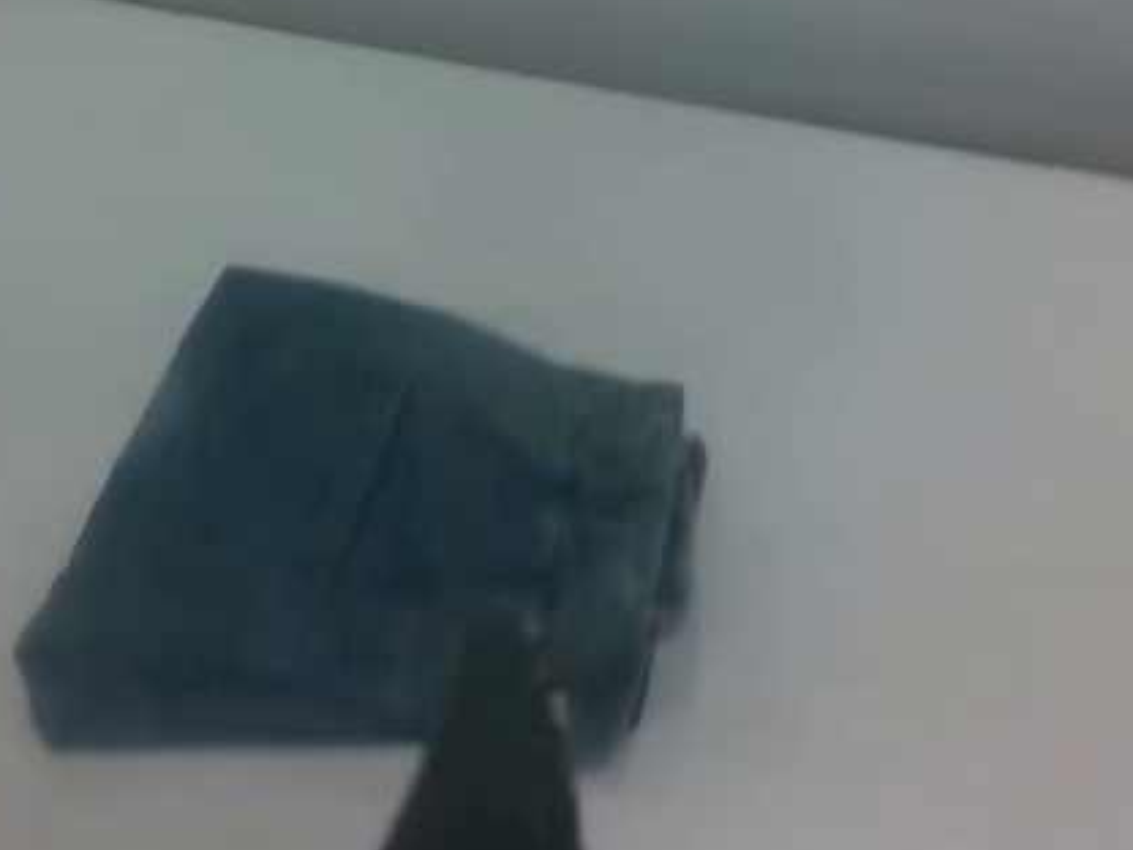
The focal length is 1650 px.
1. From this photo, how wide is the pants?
Roughly 0.256 metres
